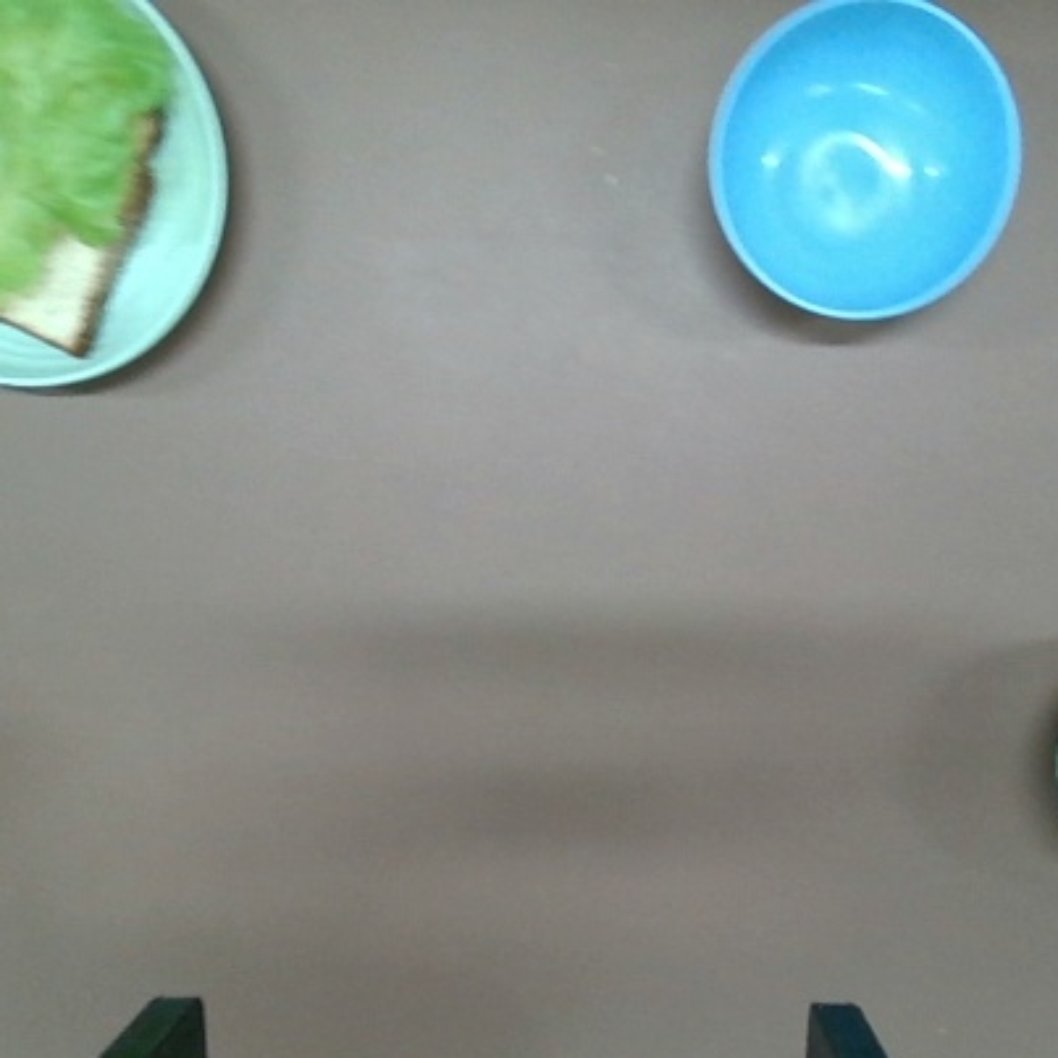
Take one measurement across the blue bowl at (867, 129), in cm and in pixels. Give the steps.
True size ≈ 13.7 cm
Edge pixels: (710, 160), (1019, 160)
Size in pixels = 1019 - 710 = 309 px
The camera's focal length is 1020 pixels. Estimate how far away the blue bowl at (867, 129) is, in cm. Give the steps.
Depth = focal length × true size / size in pixels = 1020 × 13.7 / 309 = 45.2 cm
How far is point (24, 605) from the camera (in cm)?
53.3
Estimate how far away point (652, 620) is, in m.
0.54
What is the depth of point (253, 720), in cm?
54.5
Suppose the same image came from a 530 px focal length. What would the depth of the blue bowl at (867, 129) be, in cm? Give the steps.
Depth = focal length × true size / size in pixels = 530 × 13.7 / 309 = 23.5 cm
